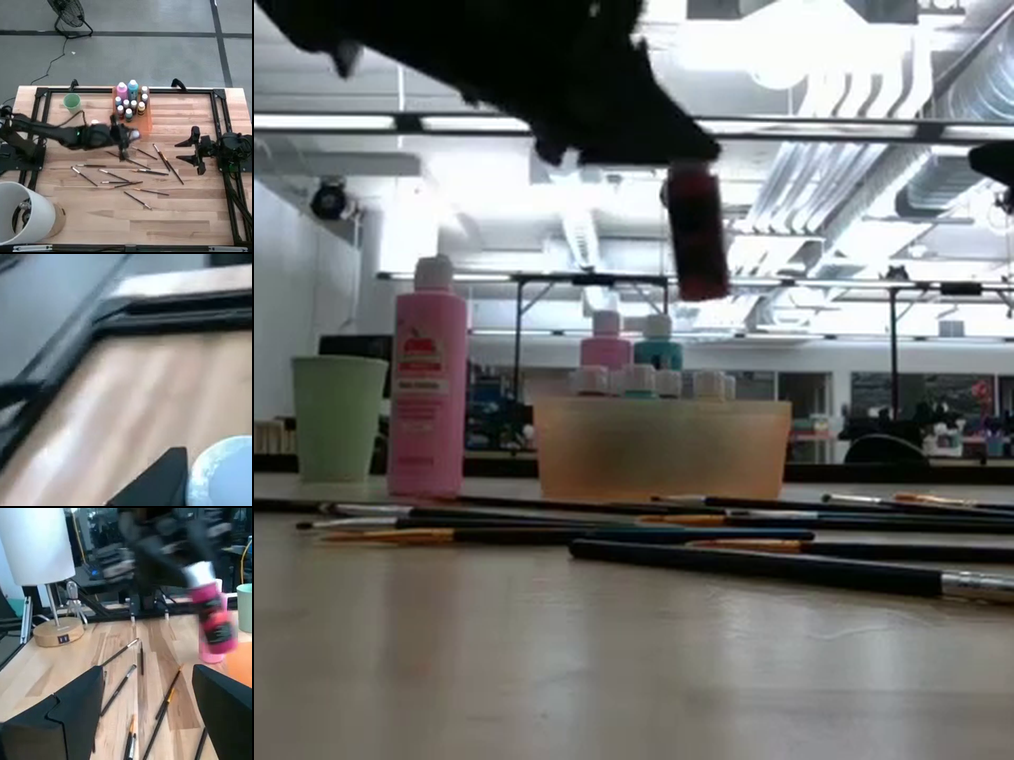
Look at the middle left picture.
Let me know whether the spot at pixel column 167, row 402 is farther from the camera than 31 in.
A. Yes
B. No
B

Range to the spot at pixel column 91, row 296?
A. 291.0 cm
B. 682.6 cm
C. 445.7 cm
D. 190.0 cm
A

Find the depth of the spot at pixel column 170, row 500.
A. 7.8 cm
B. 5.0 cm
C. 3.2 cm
A

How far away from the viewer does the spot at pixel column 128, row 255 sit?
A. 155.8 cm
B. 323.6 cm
B

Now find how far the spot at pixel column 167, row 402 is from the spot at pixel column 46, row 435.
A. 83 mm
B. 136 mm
B

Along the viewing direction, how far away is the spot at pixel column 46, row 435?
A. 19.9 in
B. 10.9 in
A

